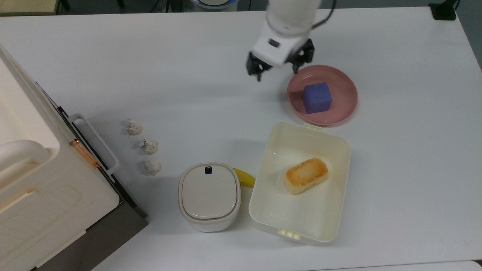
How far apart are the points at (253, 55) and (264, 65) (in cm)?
4.4
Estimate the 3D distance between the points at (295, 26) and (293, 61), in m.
0.17
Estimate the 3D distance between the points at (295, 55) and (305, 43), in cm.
6.4
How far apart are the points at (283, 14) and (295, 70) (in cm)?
26.6
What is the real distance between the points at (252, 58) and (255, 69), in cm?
4.9
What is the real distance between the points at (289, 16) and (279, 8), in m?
0.02
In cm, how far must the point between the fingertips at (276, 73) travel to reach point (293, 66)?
4.4
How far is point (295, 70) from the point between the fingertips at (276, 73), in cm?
4.6
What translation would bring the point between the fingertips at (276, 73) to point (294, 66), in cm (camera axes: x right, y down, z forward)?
4.2, -1.4, -1.5
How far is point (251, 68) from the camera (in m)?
0.74
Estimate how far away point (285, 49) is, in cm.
60.7
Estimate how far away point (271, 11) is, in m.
0.58
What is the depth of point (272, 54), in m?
0.61
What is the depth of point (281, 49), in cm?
60.7
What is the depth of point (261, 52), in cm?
61.2
